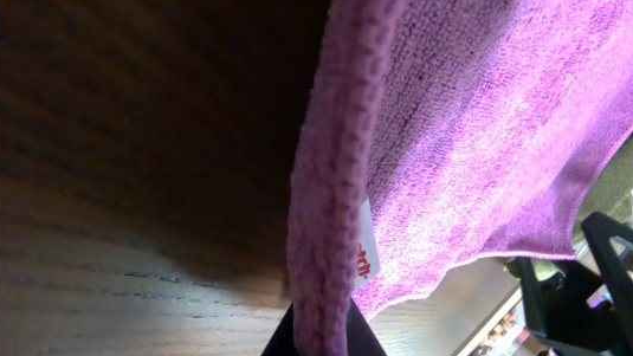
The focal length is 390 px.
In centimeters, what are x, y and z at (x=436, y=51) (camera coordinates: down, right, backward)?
(-2.7, 2.6, -8.2)

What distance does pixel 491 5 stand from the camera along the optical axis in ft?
0.274

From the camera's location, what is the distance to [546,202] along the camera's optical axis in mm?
238

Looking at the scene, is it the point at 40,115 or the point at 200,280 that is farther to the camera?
the point at 200,280

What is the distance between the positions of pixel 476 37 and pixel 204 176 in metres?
0.068

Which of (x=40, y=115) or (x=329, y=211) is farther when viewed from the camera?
(x=329, y=211)

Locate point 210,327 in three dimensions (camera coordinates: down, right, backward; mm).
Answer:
(38, -27, -97)

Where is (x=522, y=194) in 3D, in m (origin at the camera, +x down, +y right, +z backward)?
(0.009, 0.113, -0.210)

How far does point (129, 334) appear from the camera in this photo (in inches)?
3.07

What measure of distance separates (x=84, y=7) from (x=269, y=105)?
30 millimetres

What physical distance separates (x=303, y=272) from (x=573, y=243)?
0.260 m

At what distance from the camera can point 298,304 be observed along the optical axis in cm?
7.2

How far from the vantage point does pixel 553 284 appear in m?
0.291

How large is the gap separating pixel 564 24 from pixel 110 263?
0.135 metres

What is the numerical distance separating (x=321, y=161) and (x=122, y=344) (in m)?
0.057

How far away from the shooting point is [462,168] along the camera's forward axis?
0.431ft

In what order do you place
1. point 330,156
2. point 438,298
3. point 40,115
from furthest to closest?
point 438,298 → point 330,156 → point 40,115

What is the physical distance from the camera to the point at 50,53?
0.040 m

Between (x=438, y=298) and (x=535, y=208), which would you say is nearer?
(x=535, y=208)

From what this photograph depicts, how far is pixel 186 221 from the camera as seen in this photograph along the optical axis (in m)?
0.068

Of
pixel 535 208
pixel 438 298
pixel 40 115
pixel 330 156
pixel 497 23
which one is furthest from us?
pixel 438 298

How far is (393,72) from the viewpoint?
78mm

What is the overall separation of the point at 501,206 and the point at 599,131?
0.108m
